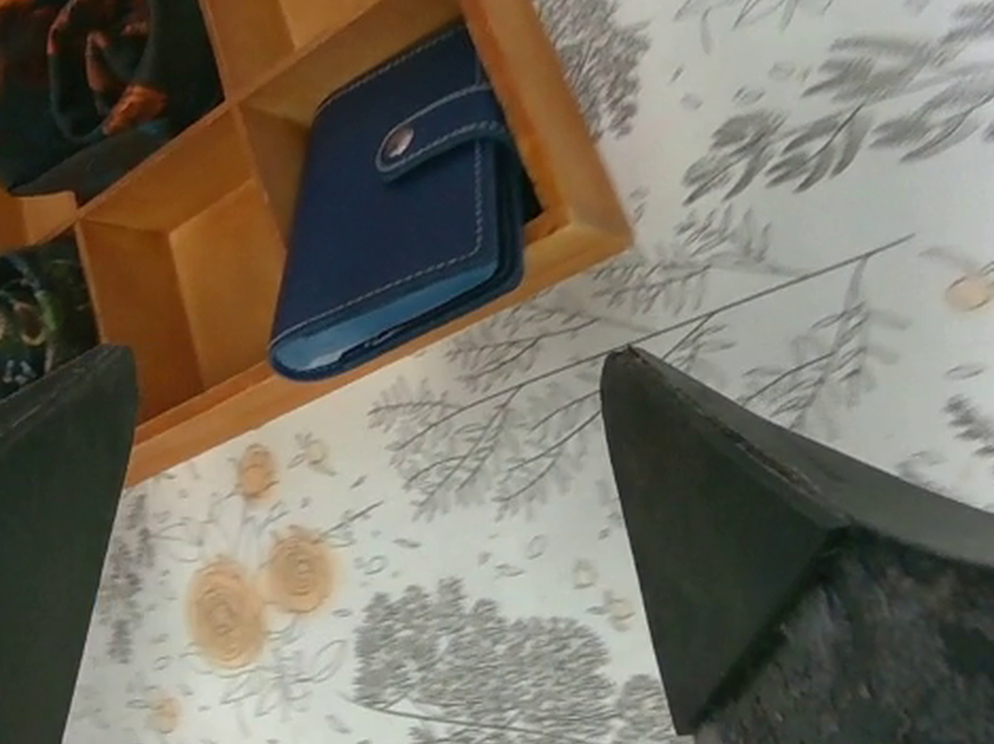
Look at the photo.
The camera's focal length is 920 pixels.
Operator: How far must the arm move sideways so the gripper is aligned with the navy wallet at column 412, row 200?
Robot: right 1.1cm
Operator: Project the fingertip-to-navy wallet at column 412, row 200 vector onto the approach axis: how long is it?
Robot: 8.6cm
